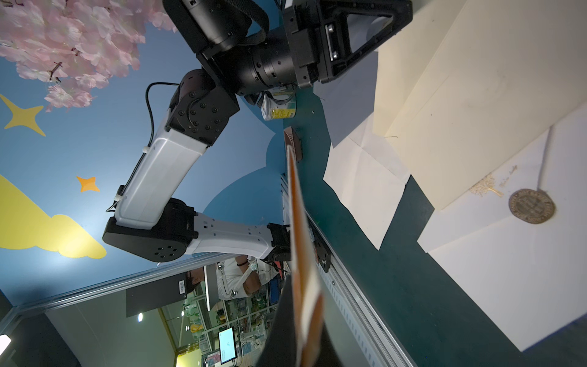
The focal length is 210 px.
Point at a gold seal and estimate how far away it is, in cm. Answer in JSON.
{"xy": [530, 203], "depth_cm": 15.4}
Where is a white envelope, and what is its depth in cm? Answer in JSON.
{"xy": [474, 212], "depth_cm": 19.2}
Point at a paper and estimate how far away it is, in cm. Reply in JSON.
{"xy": [502, 82], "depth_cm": 16.0}
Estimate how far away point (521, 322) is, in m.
0.17
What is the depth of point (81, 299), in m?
0.73
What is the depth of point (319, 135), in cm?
47.1
